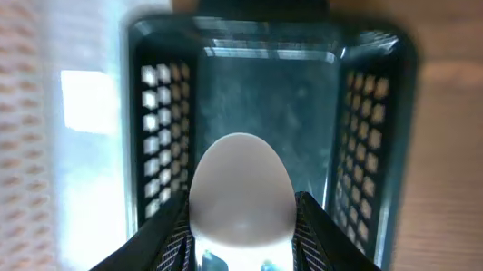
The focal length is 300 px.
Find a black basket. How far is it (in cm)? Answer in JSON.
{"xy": [292, 74], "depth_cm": 19.8}
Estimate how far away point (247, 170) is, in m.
0.09
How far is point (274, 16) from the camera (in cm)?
11.6
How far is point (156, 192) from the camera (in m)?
0.16
